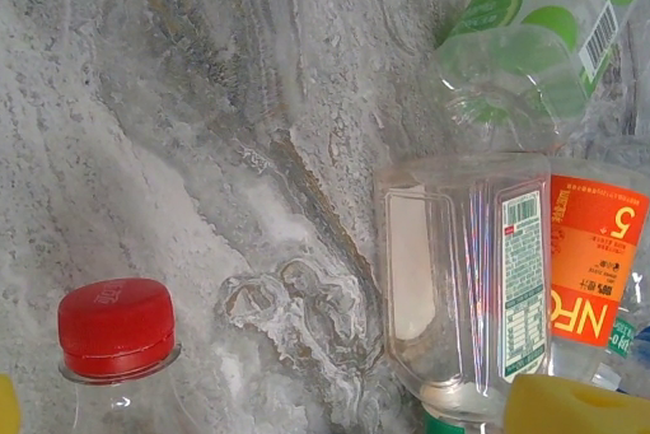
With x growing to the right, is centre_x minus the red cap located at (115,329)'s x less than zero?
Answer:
no
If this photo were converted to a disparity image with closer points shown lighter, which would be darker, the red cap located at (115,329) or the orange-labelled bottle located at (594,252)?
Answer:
the orange-labelled bottle
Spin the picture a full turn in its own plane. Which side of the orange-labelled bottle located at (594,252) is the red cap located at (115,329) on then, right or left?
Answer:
left
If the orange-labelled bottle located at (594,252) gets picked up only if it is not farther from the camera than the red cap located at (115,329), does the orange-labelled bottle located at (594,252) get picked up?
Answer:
no
